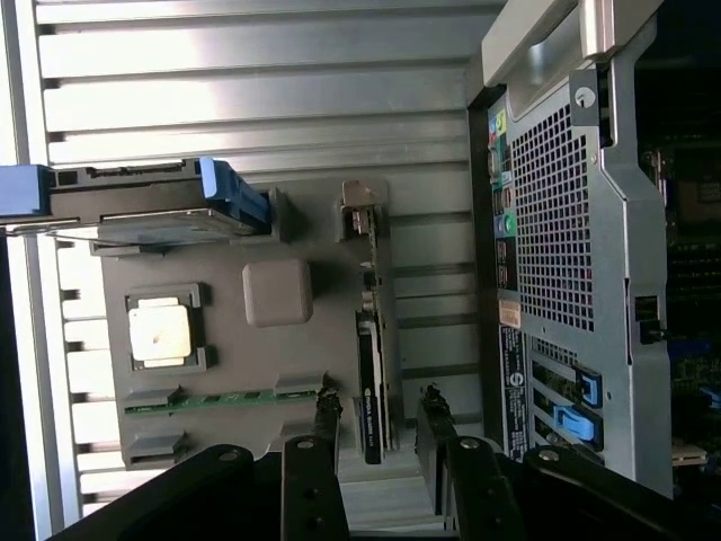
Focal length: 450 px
Report the point-to-point distance between point (143,367) and the gpu at (371,372).
They're about 0.173 m apart.
What's the as-the-crow-flies distance from point (703,33) to point (198,488)?
Approximately 0.383 m.
Can you estimate how far point (375,225) is from point (304,245)?
Around 0.073 m, point to point.
For this image, determine the depth of the gpu at (371,372).
Close to 0.264 m.
If I drew a straight line from point (232,32) to point (448,206), how long would it be?
Around 0.211 m, point to point.
